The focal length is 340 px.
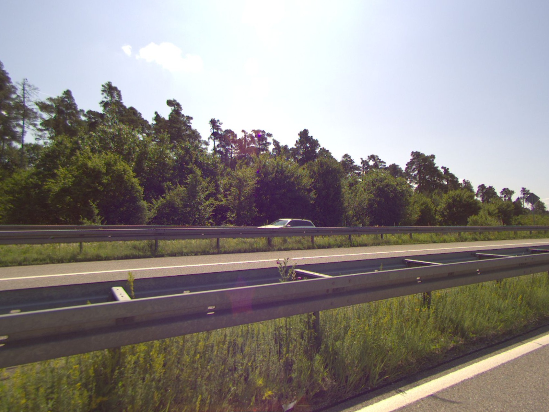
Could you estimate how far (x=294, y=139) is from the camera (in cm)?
6764

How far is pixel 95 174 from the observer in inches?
841

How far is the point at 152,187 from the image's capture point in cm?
3414

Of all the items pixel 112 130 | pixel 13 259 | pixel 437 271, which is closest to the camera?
pixel 437 271

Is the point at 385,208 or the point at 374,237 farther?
the point at 385,208

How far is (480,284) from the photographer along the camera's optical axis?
553 cm

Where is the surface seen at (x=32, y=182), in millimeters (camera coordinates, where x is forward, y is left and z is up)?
(29029, 21658, 2002)

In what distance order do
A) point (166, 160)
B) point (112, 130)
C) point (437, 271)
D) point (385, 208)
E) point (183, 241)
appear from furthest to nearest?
point (385, 208), point (166, 160), point (112, 130), point (183, 241), point (437, 271)

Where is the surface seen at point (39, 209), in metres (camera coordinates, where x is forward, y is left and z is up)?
(27.67, 20.00, -0.30)

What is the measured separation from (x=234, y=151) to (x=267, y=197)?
95.4 feet

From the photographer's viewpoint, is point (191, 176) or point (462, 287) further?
point (191, 176)

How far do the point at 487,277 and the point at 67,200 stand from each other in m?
22.4

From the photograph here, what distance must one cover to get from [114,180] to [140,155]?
306 inches

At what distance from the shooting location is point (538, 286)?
603 centimetres

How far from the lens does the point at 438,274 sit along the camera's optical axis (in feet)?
14.3

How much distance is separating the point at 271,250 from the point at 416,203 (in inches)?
1968

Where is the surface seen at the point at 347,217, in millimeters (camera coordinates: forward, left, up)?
(39962, -8453, -1242)

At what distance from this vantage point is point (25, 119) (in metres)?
44.4

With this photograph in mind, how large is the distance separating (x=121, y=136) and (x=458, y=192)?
180ft

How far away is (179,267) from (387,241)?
9812 millimetres

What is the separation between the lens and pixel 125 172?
2241 cm

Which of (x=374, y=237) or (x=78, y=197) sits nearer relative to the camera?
(x=374, y=237)

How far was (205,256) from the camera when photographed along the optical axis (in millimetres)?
9137
